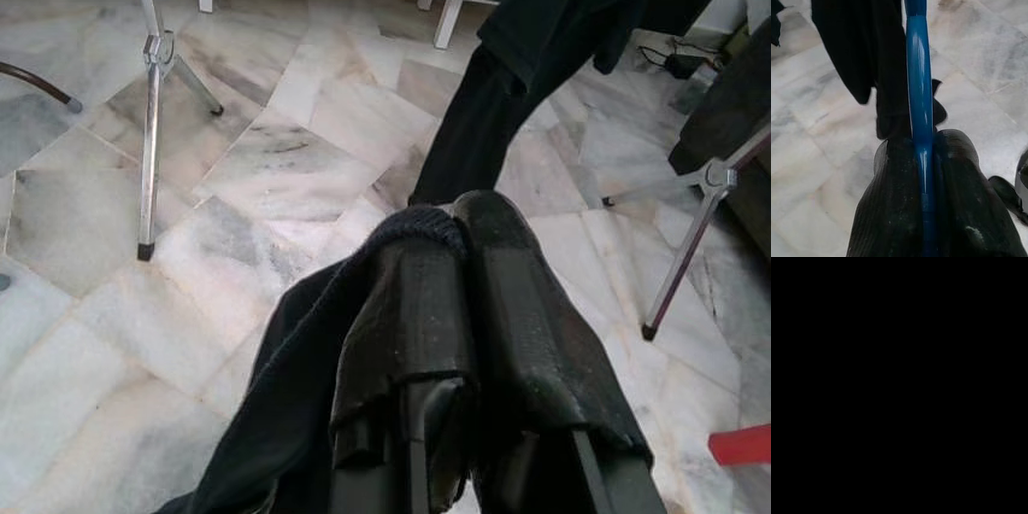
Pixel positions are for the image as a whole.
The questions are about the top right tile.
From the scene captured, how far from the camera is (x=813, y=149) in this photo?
34.54 inches

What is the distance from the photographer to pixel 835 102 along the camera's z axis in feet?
3.068

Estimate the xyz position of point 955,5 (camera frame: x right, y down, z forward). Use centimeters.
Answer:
(23.7, -52.2, 105.0)

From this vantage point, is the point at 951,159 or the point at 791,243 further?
the point at 791,243

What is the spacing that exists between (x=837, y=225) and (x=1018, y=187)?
566 millimetres

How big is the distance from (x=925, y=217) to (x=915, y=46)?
0.059 m

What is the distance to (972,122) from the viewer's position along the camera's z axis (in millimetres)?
849

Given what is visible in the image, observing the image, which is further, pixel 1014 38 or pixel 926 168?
pixel 1014 38

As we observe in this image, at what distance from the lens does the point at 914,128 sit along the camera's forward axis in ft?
0.301

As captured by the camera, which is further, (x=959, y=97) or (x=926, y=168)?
(x=959, y=97)

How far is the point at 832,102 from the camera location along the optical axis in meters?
0.936

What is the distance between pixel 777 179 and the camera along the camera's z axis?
33.63 inches

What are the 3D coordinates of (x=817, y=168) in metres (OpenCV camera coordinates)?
(-0.282, 0.136, 0.853)

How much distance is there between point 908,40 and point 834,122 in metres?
0.852

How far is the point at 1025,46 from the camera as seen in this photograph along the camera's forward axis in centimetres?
95.0

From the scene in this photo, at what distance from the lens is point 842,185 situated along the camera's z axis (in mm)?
822

